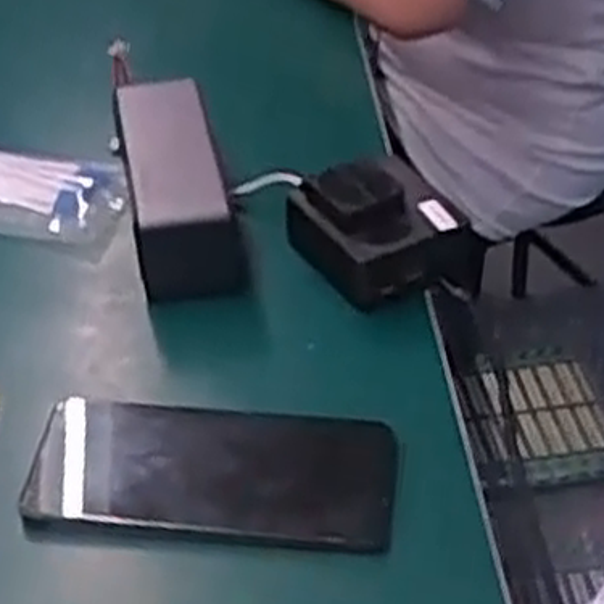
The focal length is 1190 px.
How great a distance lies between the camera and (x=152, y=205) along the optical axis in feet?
1.903

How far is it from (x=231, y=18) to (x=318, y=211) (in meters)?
0.292

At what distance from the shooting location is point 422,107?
3.313 feet

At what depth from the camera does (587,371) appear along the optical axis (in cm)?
105.2

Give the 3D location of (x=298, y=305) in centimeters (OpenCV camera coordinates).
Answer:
(-0.1, 0.2, 60.8)

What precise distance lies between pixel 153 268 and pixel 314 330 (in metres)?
0.085

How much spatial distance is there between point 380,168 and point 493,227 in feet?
1.551

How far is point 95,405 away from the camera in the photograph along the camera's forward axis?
1.738 ft

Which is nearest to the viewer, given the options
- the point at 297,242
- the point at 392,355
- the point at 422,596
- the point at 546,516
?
the point at 422,596

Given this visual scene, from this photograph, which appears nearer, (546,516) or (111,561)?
(111,561)

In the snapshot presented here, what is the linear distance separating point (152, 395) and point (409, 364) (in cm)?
12.3

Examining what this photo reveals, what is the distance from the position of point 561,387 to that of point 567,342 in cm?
7.3

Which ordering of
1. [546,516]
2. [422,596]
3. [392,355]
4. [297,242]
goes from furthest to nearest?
1. [546,516]
2. [297,242]
3. [392,355]
4. [422,596]

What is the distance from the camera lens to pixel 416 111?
1.011 m

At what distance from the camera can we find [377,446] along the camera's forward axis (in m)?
0.519

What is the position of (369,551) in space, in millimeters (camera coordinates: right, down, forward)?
(28, 105, 492)

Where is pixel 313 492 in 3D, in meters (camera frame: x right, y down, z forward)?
(0.005, 0.081, 0.502)

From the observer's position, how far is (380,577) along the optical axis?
0.487 m

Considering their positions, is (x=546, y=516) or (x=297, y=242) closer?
(x=297, y=242)

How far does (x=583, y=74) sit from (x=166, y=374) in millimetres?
562

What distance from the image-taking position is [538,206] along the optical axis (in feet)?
3.477

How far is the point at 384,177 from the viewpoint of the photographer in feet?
1.979
